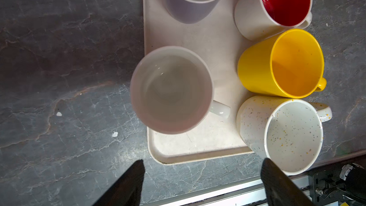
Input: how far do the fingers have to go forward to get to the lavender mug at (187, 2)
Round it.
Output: The lavender mug at (187, 2): 13cm.
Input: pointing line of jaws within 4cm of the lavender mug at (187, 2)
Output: Nope
